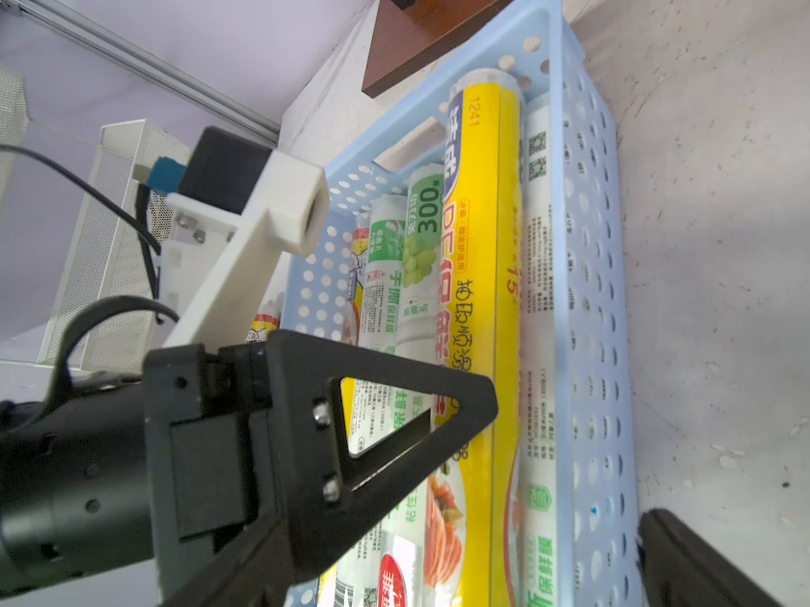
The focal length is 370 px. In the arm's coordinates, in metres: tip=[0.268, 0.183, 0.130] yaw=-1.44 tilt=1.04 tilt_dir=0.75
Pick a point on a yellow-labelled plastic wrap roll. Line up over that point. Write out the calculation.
Yellow-labelled plastic wrap roll: at (472, 492)
Spot straight below the gripper: (602, 504)
Error right in the picture ≈ -0.032 m
Error up in the picture ≈ 0.004 m
Picture right, in the arm's axes = (cos(yaw), sin(yaw)) = (cos(-1.44), sin(-1.44)) = (0.130, -0.991)
Picture up, in the arm's axes = (-sin(yaw), cos(yaw)) = (0.991, 0.130)
Move = error right × picture right + error up × picture up = -0.032 × (0.130, -0.991) + 0.004 × (0.991, 0.130) = (0.000, 0.032) m
Goal = tip + move = (0.268, 0.183) + (0.000, 0.032) = (0.268, 0.215) m
Distance to move = √(0.000² + 0.032²) = 0.032 m
Lined up to begin with (within 0.02 m)? 0.032 ≥ 0.02, so no
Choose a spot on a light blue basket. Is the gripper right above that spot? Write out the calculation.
Light blue basket: at (600, 606)
Spot straight below the gripper: (602, 504)
Error right in the picture ≈ 0.002 m
Error up in the picture ≈ -0.031 m
Picture right, in the arm's axes = (cos(yaw), sin(yaw)) = (cos(-1.44), sin(-1.44)) = (0.130, -0.991)
Picture up, in the arm's axes = (-sin(yaw), cos(yaw)) = (0.991, 0.130)
Move = error right × picture right + error up × picture up = 0.002 × (0.130, -0.991) + (-0.031) × (0.991, 0.130) = (-0.030, -0.006) m
Goal = tip + move = (0.268, 0.183) + (-0.030, -0.006) = (0.238, 0.177) m
Distance to move = √((-0.030)² + (-0.006)²) = 0.031 m
Lined up (within 0.02 m)? 0.031 ≥ 0.02, so no
